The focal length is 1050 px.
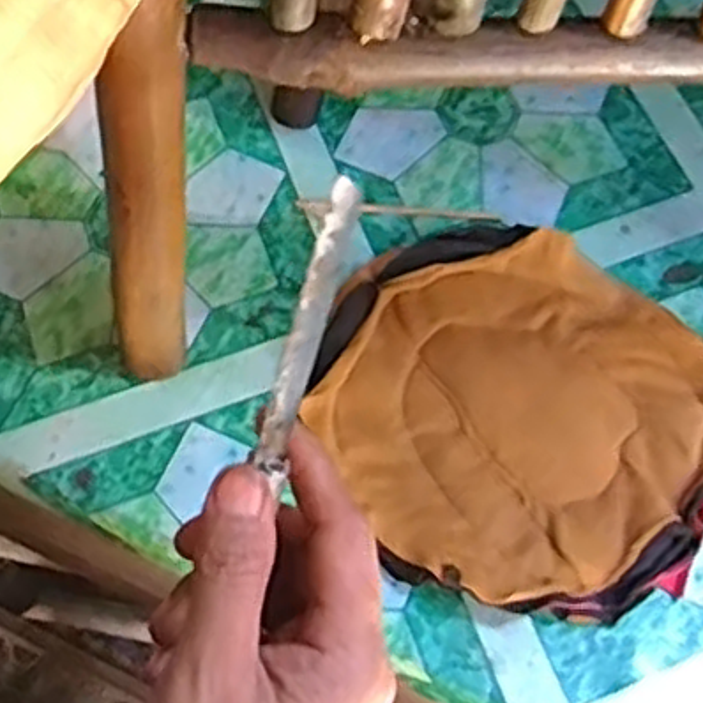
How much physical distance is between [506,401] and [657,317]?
0.082 metres

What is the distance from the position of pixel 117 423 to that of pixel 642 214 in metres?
0.263

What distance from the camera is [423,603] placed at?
417 mm

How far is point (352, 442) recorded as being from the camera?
434 mm

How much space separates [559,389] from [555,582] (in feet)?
0.264

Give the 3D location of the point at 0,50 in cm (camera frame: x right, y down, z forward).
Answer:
(-6.9, -6.0, 19.9)

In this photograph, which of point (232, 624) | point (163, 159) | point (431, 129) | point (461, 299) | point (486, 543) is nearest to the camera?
point (232, 624)

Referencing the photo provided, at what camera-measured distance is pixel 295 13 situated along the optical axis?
0.287 m

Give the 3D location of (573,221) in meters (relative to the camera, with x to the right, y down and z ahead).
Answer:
(0.101, -0.061, 0.507)

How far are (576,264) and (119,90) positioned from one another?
9.82 inches

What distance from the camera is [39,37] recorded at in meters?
0.204

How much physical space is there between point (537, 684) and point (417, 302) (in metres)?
0.160

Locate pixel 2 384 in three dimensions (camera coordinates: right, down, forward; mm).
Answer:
(-148, 14, 430)

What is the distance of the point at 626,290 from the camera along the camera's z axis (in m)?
0.485

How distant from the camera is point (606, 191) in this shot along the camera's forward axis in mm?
517

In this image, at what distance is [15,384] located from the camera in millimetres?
430

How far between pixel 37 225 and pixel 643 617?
0.303 meters

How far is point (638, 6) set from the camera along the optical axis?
294 millimetres

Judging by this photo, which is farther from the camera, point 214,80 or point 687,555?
point 214,80

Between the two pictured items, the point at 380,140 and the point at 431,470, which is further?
the point at 380,140

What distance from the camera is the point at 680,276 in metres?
0.503

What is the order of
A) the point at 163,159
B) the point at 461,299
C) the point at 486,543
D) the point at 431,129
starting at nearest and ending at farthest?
the point at 163,159 < the point at 486,543 < the point at 461,299 < the point at 431,129

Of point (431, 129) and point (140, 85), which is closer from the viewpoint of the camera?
point (140, 85)
